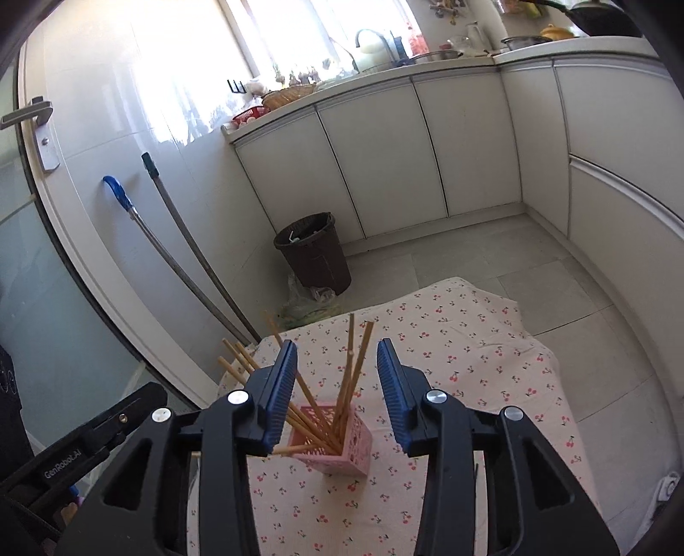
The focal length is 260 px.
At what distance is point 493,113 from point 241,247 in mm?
1184

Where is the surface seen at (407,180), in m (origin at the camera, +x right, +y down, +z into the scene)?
(0.298, -0.436, 1.037)

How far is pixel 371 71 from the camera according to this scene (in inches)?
42.01

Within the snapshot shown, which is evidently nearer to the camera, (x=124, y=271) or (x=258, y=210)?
(x=124, y=271)

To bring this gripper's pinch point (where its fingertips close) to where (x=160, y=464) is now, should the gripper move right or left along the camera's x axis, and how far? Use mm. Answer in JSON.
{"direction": "left", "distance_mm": 48}

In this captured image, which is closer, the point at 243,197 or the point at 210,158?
the point at 210,158

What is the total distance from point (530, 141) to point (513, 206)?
0.374m

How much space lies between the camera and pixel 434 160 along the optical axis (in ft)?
3.168

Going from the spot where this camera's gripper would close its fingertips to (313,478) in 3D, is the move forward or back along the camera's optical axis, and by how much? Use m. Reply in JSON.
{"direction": "forward", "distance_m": 0.174}

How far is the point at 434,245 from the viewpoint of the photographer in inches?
44.98

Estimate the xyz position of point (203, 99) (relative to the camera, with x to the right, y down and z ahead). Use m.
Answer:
(-0.572, -0.782, 0.813)

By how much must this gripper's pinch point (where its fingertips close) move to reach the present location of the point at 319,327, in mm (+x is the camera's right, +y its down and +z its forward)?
(-39, 60, 435)

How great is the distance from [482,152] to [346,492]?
1218 mm

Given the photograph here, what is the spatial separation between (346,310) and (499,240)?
737mm

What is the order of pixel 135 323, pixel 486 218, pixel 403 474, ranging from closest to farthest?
pixel 403 474 → pixel 135 323 → pixel 486 218

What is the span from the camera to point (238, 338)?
0.635 m

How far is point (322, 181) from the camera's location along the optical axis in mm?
1075

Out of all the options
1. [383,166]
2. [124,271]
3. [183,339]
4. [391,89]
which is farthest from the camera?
[383,166]

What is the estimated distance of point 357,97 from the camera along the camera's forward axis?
0.845 metres

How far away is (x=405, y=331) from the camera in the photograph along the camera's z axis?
0.467 m

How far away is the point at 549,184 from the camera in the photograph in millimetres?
712

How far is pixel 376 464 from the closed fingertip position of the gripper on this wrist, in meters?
0.277

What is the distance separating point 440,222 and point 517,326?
81.9 cm

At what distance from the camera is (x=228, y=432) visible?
0.200ft

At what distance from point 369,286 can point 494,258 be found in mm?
536

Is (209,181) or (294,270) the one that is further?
(294,270)

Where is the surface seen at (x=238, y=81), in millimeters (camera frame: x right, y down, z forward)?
(-573, -1173, 1118)
